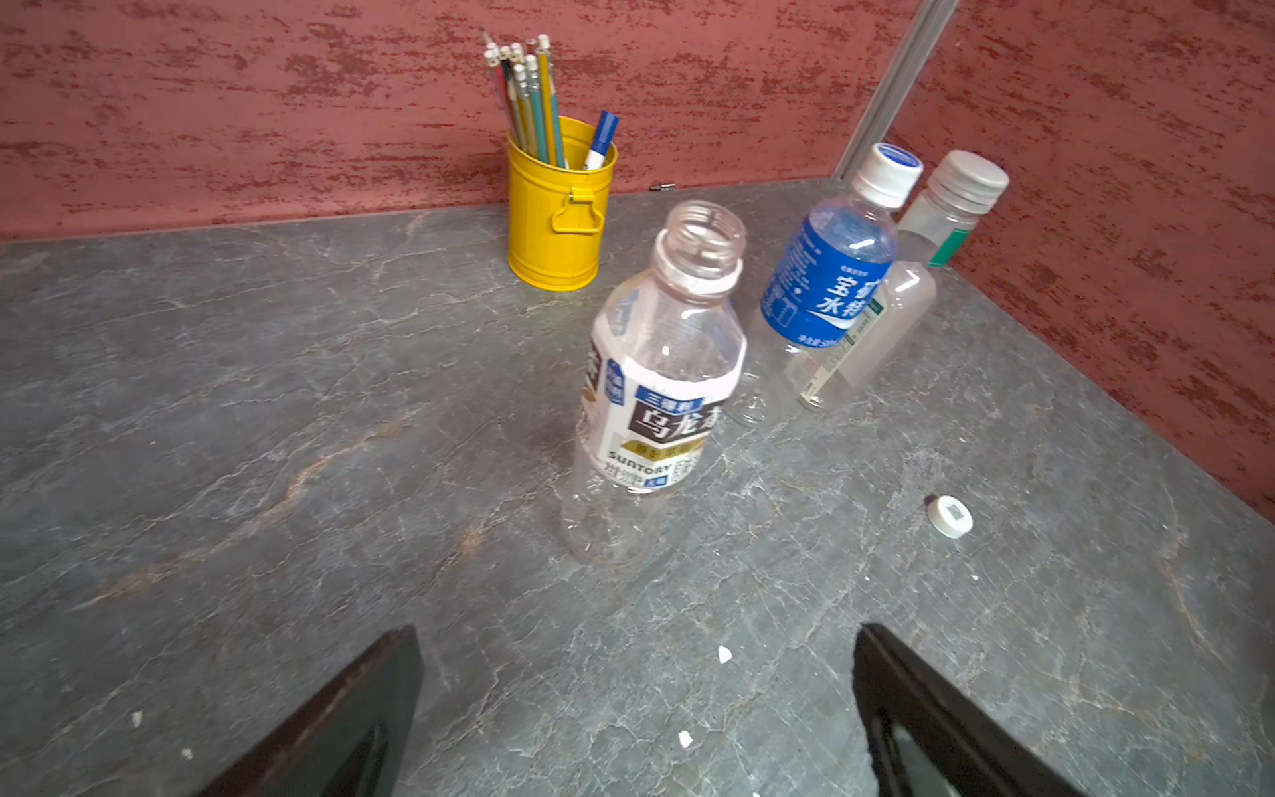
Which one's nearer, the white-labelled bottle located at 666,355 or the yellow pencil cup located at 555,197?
white-labelled bottle

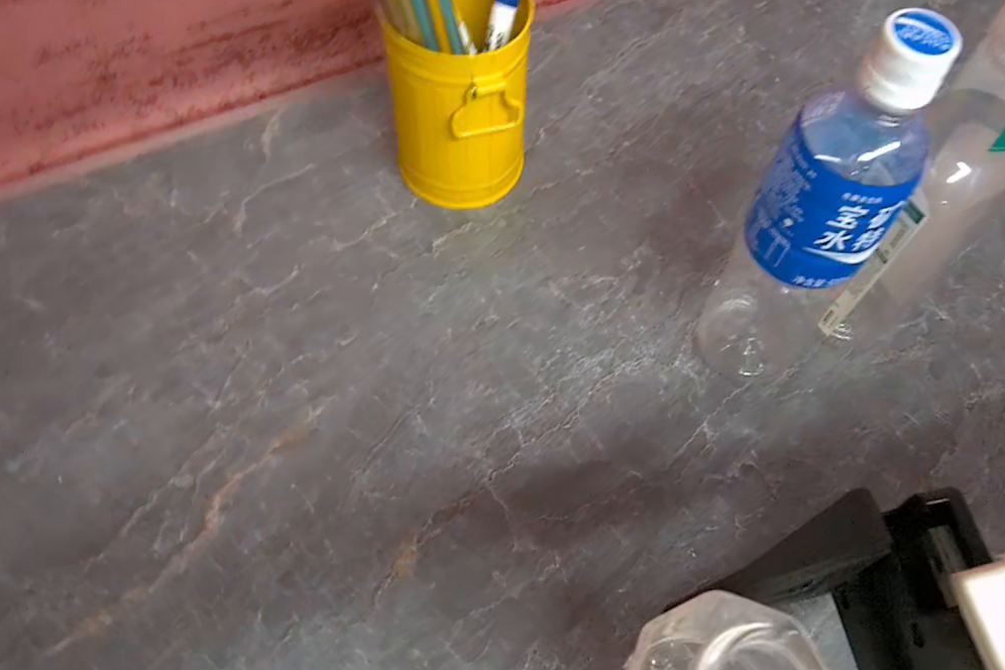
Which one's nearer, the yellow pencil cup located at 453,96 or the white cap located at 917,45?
white cap

